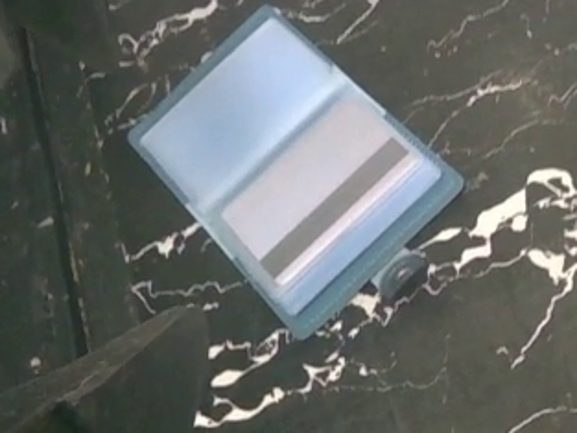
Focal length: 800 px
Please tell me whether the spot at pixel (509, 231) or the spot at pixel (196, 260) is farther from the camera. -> The spot at pixel (196, 260)
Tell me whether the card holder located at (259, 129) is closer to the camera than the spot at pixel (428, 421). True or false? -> False
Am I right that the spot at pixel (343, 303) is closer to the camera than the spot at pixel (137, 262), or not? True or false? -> True
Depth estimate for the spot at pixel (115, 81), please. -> ~18.7 inches
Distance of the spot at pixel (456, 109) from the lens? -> ~15.0 inches
